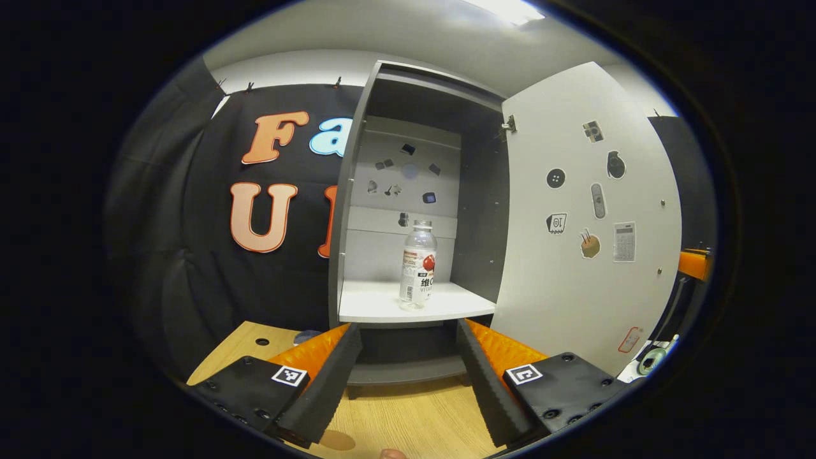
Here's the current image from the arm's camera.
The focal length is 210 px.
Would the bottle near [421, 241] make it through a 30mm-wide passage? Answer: no
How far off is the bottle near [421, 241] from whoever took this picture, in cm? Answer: 39.4cm
